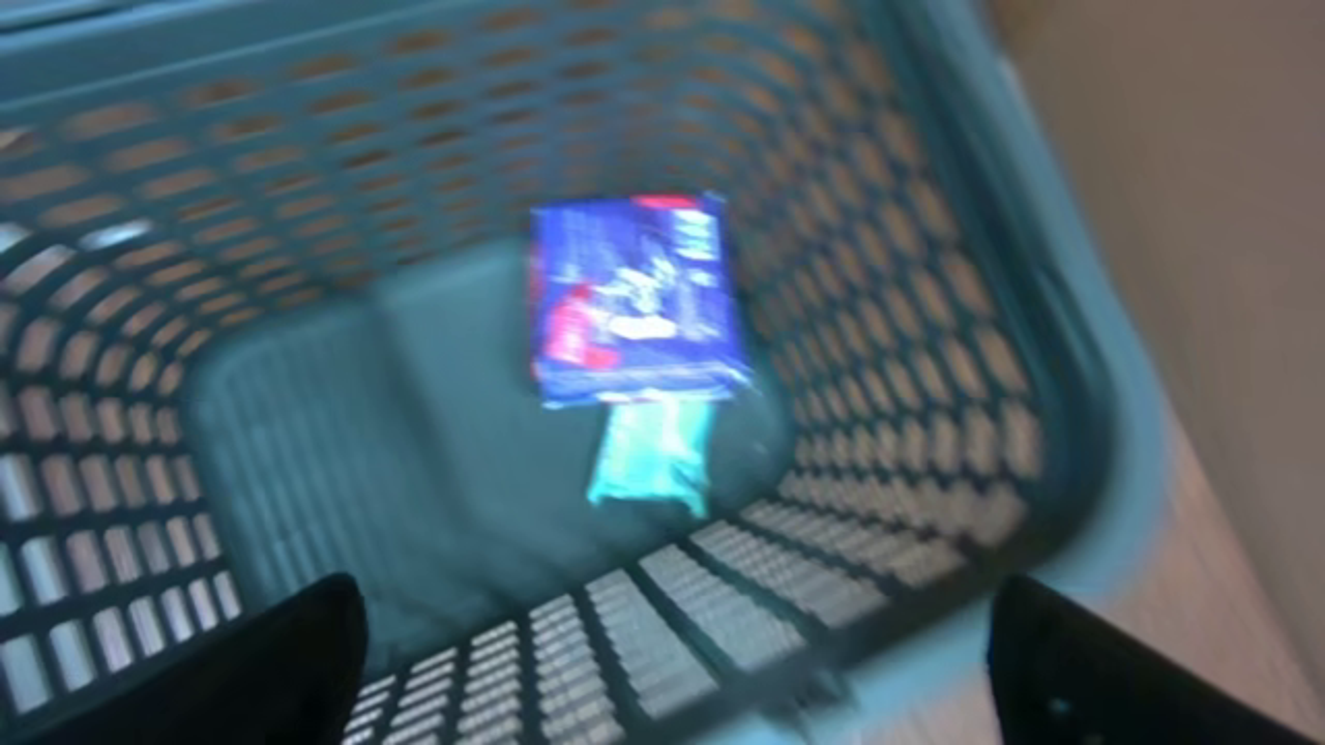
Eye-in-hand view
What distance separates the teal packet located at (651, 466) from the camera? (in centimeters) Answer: 42.7
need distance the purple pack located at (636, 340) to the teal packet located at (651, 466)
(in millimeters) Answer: 88
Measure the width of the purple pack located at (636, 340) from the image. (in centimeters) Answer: 11.6
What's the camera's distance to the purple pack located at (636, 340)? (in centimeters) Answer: 38.6
